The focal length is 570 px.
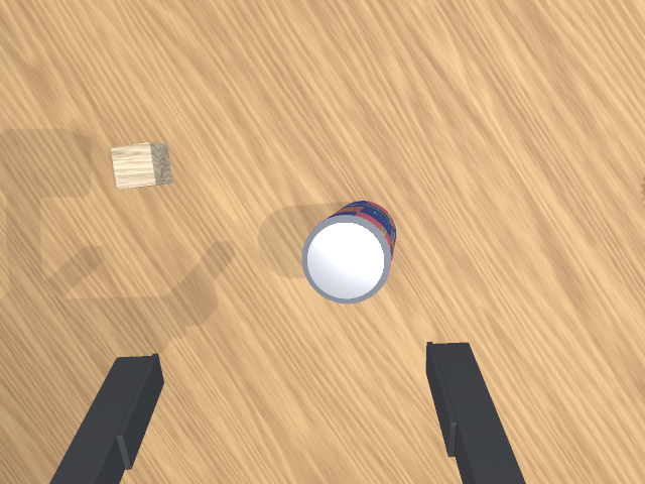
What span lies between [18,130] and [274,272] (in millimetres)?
257

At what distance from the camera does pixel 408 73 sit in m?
0.44

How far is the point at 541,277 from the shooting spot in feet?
1.46

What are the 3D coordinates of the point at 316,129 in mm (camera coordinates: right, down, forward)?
(-4, -90, 454)

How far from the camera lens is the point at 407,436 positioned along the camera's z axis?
18.81 inches

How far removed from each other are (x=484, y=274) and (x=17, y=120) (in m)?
0.42

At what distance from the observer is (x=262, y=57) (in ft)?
1.49

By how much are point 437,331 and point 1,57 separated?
1.433 feet

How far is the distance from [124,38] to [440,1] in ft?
0.84

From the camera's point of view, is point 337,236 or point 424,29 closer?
point 337,236

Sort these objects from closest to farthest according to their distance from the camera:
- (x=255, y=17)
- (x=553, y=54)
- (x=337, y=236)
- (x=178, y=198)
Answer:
1. (x=337, y=236)
2. (x=553, y=54)
3. (x=255, y=17)
4. (x=178, y=198)

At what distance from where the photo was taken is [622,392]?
1.464ft

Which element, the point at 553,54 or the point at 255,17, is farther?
the point at 255,17

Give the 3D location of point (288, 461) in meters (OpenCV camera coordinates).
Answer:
(-0.030, 0.193, 0.497)

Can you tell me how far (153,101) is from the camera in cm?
47.1

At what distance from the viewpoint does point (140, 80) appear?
470 mm

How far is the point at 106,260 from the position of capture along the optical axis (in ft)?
1.63

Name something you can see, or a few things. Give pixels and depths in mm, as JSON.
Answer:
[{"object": "cube", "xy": [141, 165], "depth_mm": 445}, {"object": "can", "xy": [350, 252], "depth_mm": 327}]
